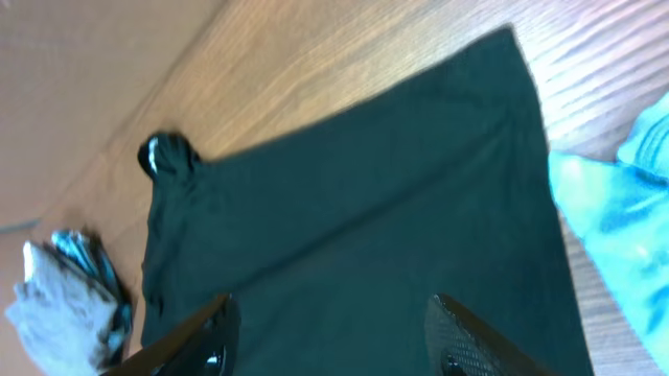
The horizontal offset in the image from the tool tip to the dark fabric at (387, 209) is 53 millimeters to the right.
In the pointing direction, the distance still to close between the jaws and the dark fabric at (387, 209) is 224 millimeters.
